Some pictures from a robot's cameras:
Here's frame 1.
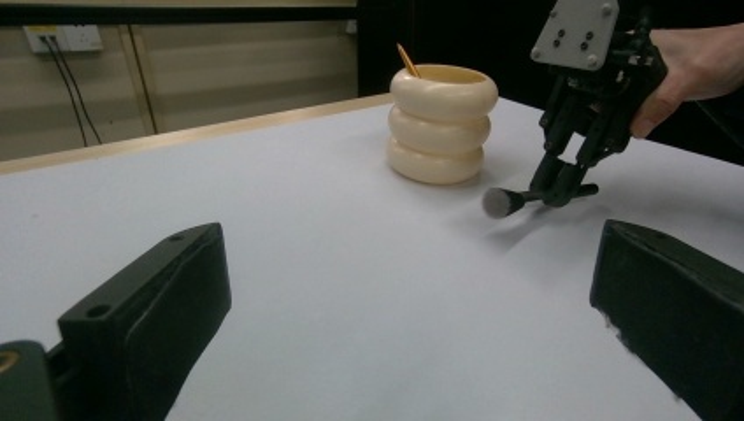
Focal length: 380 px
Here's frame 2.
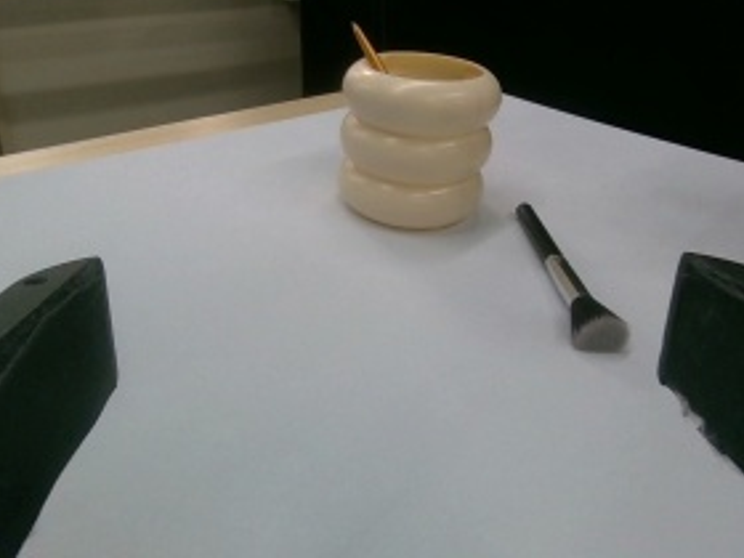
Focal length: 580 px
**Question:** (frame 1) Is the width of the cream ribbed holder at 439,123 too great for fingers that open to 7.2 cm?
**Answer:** Yep.

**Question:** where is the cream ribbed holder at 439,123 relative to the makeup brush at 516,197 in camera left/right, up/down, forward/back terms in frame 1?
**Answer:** Left: 4.9 cm, up: 6.8 cm, forward: 5.4 cm.

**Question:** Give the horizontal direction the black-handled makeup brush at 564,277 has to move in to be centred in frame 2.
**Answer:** Left.

